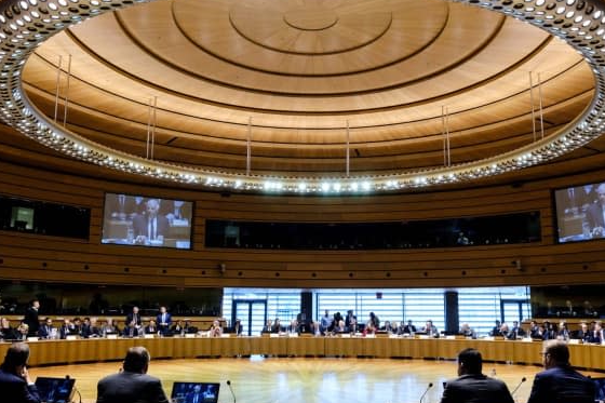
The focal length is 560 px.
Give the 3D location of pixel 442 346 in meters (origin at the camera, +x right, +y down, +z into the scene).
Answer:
(4.03, 4.16, 15.84)

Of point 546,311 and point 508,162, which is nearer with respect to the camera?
point 508,162

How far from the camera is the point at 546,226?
16.3m

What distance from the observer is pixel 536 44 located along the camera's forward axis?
341 inches

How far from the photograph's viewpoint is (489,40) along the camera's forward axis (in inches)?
337

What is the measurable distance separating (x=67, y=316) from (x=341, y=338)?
8.16 meters

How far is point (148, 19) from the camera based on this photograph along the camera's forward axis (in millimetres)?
8194

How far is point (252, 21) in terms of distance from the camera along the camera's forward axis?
326 inches

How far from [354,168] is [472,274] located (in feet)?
16.6

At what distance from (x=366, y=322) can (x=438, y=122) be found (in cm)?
901

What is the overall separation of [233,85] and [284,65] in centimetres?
135

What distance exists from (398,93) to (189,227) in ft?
31.7

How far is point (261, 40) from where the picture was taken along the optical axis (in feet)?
29.3

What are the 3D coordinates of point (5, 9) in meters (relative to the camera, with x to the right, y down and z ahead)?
(-2.83, -1.84, 5.43)

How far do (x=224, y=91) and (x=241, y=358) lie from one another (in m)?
8.85

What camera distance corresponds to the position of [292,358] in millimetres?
16724

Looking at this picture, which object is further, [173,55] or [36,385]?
[173,55]

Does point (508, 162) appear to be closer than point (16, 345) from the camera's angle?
No

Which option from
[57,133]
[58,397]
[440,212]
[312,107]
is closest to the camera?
[58,397]

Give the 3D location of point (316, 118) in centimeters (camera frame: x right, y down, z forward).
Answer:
(32, -191, 1279)

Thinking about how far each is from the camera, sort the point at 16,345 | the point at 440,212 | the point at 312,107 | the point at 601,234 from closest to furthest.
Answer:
the point at 16,345, the point at 312,107, the point at 601,234, the point at 440,212

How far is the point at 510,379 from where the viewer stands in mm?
11841

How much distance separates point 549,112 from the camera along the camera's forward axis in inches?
465
